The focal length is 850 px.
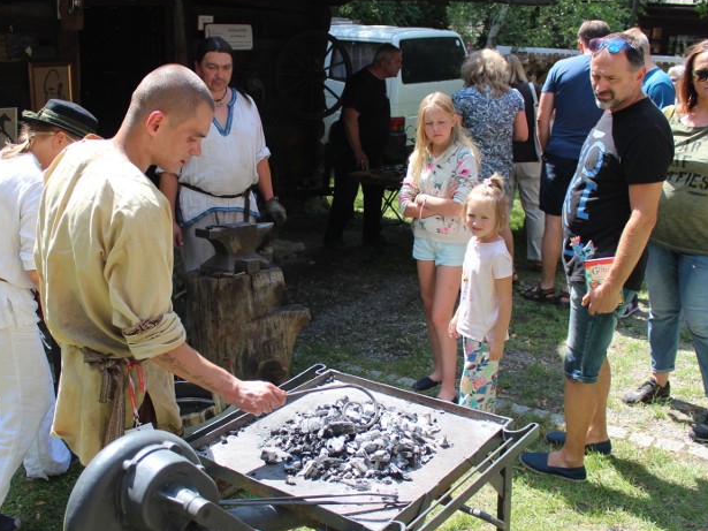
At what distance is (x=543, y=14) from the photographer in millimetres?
16122

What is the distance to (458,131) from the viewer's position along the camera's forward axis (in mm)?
4611

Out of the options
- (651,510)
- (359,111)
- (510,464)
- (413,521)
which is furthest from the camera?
(359,111)

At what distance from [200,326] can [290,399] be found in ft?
4.61

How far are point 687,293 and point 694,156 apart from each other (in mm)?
726

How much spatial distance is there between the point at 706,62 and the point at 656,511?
213 centimetres

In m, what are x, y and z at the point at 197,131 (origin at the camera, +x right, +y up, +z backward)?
(-0.46, 0.40, -2.50)

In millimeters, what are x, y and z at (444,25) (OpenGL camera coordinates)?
(1874, 4956, -17784)

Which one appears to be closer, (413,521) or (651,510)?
(413,521)

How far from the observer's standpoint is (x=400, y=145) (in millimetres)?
8807

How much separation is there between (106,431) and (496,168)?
3.81 m

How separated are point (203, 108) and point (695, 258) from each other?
306 centimetres

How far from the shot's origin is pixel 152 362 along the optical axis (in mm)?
2631

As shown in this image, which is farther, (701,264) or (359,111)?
(359,111)

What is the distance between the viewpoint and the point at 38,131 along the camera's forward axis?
11.1ft

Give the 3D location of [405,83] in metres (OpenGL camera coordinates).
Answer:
(0.63, 2.23, -10.50)

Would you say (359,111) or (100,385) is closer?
(100,385)

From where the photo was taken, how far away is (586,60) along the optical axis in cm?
618

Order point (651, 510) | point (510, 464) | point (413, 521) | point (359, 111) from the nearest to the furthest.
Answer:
point (413, 521) → point (510, 464) → point (651, 510) → point (359, 111)

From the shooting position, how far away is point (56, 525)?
3589 millimetres

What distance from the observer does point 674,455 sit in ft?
14.6

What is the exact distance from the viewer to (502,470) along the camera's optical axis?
300 cm

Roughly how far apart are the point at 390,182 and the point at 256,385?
4.95 metres
